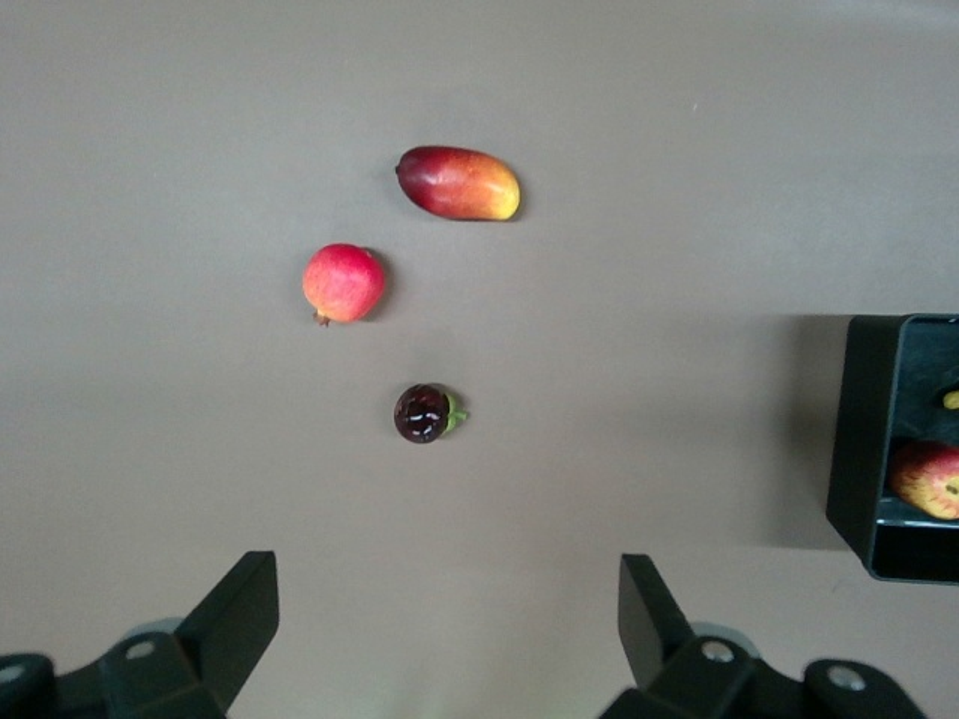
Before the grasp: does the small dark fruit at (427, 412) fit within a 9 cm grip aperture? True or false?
true

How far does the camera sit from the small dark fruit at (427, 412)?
Close to 59.4 cm.

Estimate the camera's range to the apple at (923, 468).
I'd say 54.1 cm.

